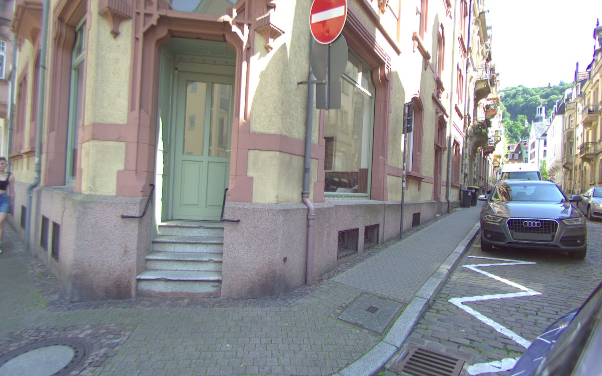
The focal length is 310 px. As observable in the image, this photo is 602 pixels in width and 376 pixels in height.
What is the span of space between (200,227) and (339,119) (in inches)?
233

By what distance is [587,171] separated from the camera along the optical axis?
34.2m

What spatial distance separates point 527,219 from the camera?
6121mm

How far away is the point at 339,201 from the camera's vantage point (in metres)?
5.27

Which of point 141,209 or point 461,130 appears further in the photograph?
point 461,130

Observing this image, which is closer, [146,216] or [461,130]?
[146,216]

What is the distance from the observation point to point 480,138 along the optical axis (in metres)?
20.5

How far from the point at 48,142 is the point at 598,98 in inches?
1724

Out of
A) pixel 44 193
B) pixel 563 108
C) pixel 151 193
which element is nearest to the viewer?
pixel 151 193

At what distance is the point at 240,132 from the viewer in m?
3.83

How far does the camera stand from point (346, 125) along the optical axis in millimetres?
9004

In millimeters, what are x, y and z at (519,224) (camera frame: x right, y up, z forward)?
(4421, -770, 6186)

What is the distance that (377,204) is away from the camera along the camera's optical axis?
6.44 metres

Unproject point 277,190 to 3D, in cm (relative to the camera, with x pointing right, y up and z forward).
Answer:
(-25, -8, 390)

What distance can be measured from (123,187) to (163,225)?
83cm

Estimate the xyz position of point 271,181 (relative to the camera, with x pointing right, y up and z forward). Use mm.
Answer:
(-324, 34, 3904)

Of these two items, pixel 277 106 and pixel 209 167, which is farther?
pixel 209 167

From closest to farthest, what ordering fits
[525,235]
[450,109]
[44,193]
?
[44,193], [525,235], [450,109]

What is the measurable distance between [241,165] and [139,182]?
1215mm

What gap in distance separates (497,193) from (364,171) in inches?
179

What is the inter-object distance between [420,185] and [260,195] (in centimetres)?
730

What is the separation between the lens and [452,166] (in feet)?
53.4

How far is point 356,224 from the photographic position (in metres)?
5.59
